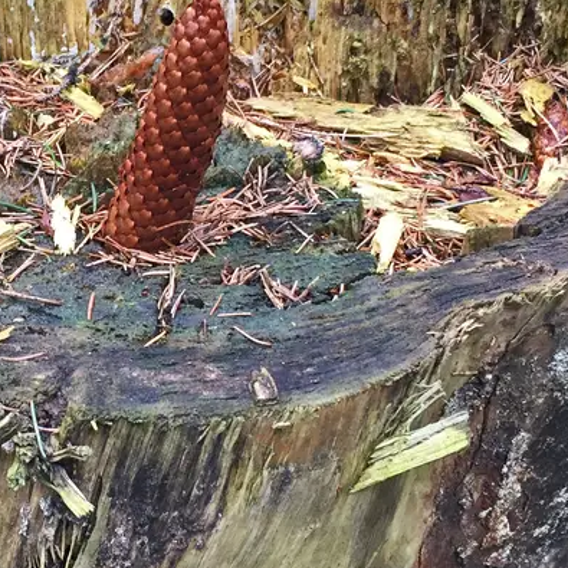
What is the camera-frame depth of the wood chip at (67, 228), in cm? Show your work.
Edge pixels: (63, 194), (65, 255)
Actual span across the view ≈ 3.1 cm
Apparent span = √((65 - 63)² + (255 - 194)²) = 61 px
Focal length ≈ 1320 px
Depth = focal length · actual span / apparent span = 1320 · 3.1 / 61 = 67.1 cm
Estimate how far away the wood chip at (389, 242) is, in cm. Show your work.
Edge pixels: (397, 212), (376, 271)
Actual span across the view ≈ 3.0 cm
Apparent span = √((397 - 376)² + (271 - 212)²) = 63 px
Depth = focal length · actual span / apparent span = 1320 · 3.0 / 63 = 62.9 cm
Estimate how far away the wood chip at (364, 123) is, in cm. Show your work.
Edge pixels: (251, 110), (471, 129)
Actual span across the view ≈ 13.1 cm
Apparent span = √((471 - 251)² + (129 - 110)²) = 221 px
Depth = focal length · actual span / apparent span = 1320 · 13.1 / 221 = 78.2 cm
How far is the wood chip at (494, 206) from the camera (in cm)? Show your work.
Edge pixels: (459, 209), (539, 205)
Actual span across the view ≈ 4.0 cm
Apparent span = √((539 - 459)² + (209 - 205)²) = 80 px
Depth = focal length · actual span / apparent span = 1320 · 4.0 / 80 = 66.0 cm
